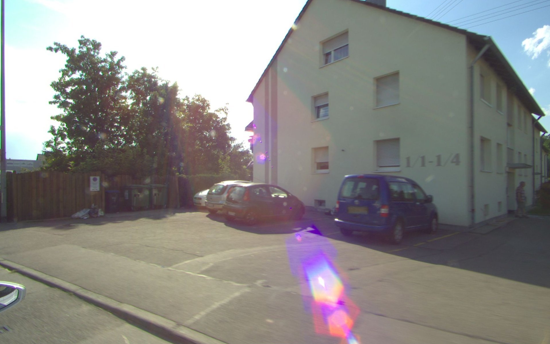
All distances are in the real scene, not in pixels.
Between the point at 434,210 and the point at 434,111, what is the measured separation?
3649mm

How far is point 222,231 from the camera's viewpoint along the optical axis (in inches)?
360

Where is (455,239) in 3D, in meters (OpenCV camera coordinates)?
(5.63, 2.03, 8.75)

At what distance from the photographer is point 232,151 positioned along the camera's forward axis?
3137 cm

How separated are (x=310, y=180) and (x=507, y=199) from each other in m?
9.84

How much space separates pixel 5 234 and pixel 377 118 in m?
13.4

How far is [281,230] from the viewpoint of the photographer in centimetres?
966

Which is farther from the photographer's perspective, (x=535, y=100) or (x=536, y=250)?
(x=535, y=100)

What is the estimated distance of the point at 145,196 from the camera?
1481 centimetres

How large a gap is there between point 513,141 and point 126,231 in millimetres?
19555

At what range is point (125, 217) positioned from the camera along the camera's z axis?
12.2 metres

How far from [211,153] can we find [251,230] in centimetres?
2078

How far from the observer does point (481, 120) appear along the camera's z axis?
11.1 meters

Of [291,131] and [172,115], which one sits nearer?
[291,131]

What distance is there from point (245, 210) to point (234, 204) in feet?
2.44

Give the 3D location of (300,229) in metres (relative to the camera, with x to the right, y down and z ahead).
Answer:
(0.88, 1.94, 9.80)

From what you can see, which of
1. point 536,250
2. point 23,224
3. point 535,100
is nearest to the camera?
point 536,250

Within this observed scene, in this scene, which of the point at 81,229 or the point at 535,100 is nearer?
the point at 81,229

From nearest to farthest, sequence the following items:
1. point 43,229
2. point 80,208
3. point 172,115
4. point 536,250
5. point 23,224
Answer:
point 536,250 < point 43,229 < point 23,224 < point 80,208 < point 172,115

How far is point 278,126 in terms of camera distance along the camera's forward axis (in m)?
17.2

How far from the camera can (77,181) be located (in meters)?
11.7

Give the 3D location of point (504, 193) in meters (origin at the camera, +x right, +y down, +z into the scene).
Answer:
(11.13, 0.98, 13.63)

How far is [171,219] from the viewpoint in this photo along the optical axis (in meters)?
11.5
